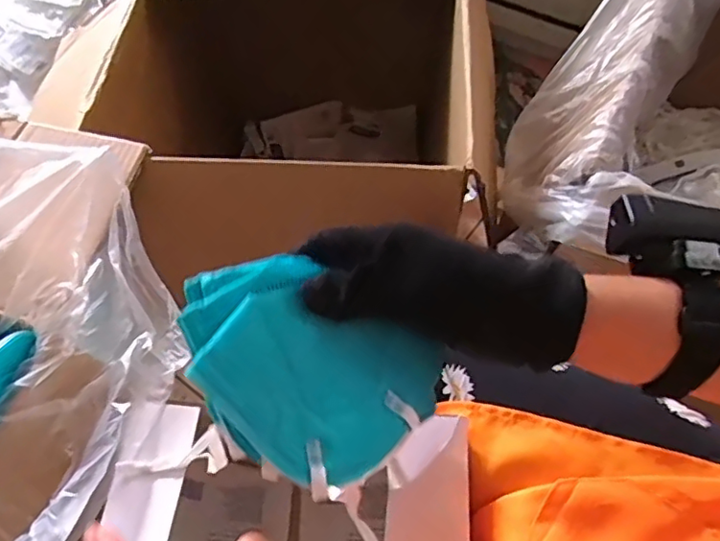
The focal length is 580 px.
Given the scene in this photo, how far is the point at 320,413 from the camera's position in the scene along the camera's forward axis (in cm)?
29.0

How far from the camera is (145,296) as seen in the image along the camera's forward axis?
0.495 metres

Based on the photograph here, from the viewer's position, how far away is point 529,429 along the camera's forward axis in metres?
0.435

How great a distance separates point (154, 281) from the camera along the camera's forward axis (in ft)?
1.648

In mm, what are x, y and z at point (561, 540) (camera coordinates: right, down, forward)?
(134, 181, 390)

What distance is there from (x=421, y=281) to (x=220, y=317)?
0.350 ft

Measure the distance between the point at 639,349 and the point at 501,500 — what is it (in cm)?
17.2

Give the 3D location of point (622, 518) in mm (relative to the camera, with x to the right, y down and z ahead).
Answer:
(171, 162, 384)

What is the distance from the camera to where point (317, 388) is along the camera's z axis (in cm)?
29.3

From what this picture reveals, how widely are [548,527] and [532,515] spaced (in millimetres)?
12

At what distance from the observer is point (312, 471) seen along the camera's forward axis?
0.276 metres

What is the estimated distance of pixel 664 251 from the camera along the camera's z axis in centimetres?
31.9

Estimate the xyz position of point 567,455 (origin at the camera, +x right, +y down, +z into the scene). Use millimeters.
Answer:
(145, 131, 415)

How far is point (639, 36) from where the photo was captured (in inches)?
26.29

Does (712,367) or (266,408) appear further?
(712,367)

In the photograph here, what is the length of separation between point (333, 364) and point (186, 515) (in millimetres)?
333

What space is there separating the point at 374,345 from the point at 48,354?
0.288m

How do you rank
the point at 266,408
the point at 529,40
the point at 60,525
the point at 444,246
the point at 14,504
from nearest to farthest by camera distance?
the point at 266,408, the point at 444,246, the point at 60,525, the point at 14,504, the point at 529,40

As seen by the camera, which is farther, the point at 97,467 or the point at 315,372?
the point at 97,467

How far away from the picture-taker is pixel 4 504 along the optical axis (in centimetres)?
39.8

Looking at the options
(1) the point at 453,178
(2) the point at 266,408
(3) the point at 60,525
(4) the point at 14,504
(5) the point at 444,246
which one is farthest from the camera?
(1) the point at 453,178

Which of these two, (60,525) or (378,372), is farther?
(60,525)

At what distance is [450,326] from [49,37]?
930 mm
